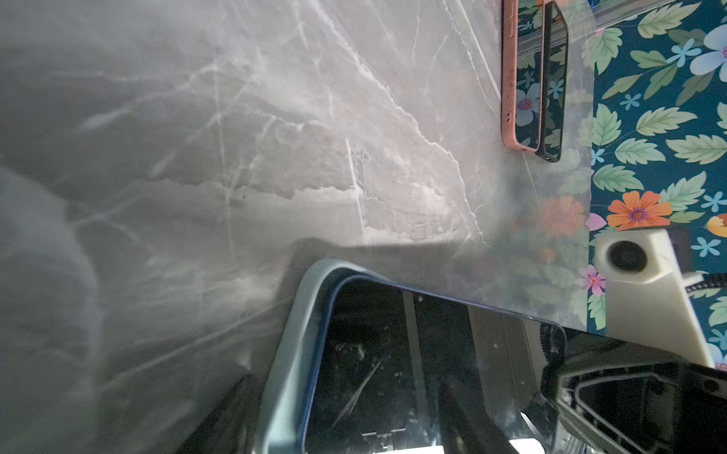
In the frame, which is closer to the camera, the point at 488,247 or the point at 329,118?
the point at 329,118

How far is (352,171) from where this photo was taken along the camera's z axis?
126 millimetres

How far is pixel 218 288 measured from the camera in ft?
0.28

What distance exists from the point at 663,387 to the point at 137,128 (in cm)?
25.7

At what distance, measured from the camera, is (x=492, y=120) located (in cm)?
23.5

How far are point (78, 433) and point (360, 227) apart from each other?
10.8 cm

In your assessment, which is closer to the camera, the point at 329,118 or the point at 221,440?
the point at 221,440

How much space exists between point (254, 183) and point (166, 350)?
0.06 metres

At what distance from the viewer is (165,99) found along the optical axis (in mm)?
76

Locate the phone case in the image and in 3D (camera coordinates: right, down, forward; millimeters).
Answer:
(285,348), at (-29, 43, 100)

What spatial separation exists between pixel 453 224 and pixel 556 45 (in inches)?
10.69

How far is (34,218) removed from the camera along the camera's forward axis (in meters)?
0.06

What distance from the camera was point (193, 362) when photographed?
0.266ft

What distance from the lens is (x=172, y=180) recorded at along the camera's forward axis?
0.08 meters

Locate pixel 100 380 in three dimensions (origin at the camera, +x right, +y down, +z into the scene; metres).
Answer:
(-0.068, 0.037, 0.066)

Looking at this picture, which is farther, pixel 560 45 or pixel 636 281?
pixel 560 45

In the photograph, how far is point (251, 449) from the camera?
3.23 inches

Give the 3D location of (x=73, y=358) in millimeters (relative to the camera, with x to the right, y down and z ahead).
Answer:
(-72, 31, 63)
